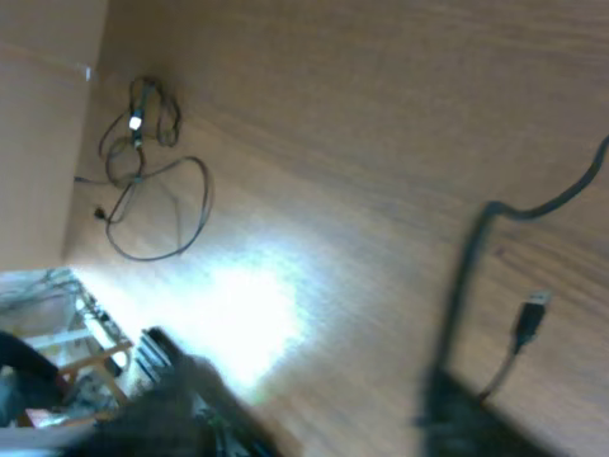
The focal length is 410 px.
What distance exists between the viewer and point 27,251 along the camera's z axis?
811 mm

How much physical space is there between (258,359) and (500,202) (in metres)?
0.333

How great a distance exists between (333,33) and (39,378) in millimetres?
1700

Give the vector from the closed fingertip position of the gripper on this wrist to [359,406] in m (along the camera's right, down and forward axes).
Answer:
(0.054, 0.147, 0.322)

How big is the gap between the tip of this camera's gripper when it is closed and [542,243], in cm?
28.5

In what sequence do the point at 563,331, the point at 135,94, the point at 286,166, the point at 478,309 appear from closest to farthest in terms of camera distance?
the point at 563,331 → the point at 478,309 → the point at 286,166 → the point at 135,94

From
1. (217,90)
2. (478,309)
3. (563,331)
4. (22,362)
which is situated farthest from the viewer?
(22,362)

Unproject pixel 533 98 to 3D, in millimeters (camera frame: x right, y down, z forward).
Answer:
(179, -102, 316)

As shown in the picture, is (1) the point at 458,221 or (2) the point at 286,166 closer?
(1) the point at 458,221

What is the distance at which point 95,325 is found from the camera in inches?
92.09

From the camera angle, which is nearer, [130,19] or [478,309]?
[478,309]

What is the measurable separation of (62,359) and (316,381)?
2.368 metres

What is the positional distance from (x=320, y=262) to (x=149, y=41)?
1.546 feet

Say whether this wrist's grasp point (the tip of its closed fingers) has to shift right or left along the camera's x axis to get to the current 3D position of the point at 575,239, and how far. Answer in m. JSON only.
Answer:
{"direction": "right", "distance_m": 0.200}

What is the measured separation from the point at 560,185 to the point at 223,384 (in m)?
0.453

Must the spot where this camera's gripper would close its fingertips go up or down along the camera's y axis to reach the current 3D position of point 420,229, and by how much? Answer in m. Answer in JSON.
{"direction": "up", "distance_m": 0.034}

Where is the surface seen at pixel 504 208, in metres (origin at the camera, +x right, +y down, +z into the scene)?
(0.163, -0.016, 0.330)

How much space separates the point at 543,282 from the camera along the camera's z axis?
31.3 centimetres

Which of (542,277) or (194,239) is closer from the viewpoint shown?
(542,277)

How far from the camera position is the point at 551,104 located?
309 millimetres

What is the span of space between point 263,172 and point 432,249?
8.95 inches

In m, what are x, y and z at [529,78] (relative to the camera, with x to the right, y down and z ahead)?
(0.177, -0.118, 0.318)

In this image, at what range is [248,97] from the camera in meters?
0.514

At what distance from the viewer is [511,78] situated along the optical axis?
12.83 inches

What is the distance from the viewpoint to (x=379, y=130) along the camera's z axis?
40.0cm

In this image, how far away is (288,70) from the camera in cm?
47.2

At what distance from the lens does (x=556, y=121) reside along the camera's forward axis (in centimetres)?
30.6
